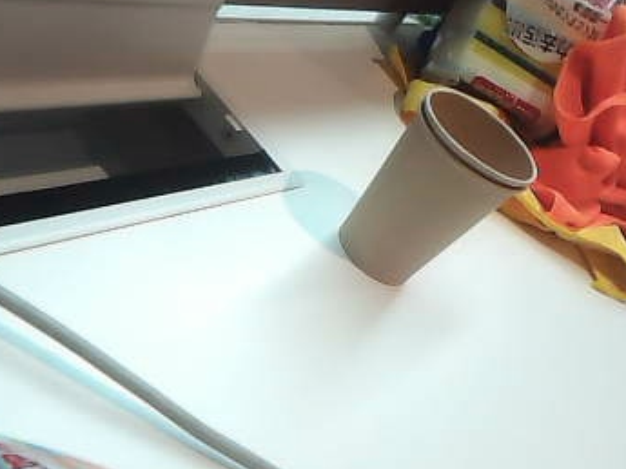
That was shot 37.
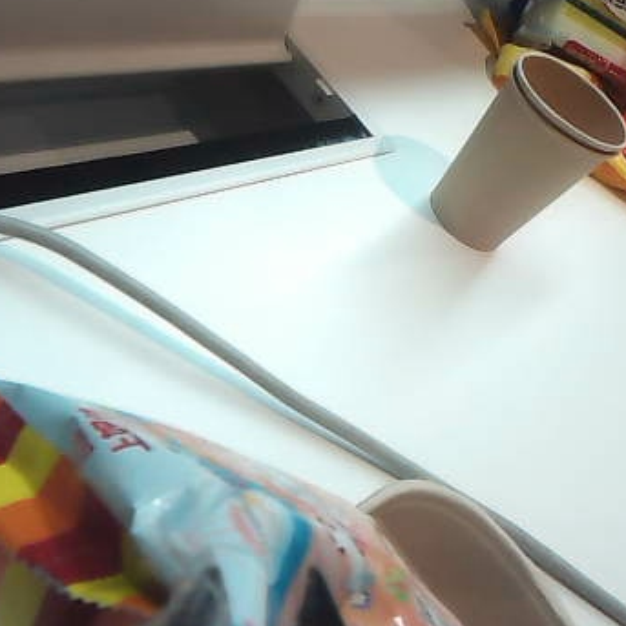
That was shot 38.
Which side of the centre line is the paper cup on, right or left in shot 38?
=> right
